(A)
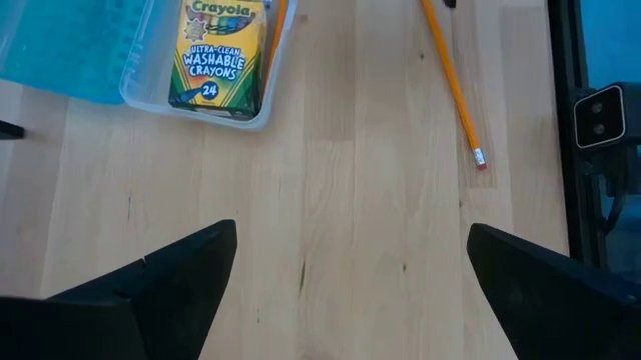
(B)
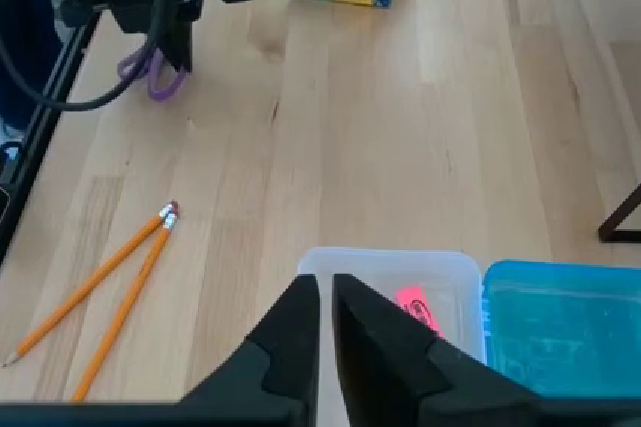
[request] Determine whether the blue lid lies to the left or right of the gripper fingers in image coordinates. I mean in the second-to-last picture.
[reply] Left.
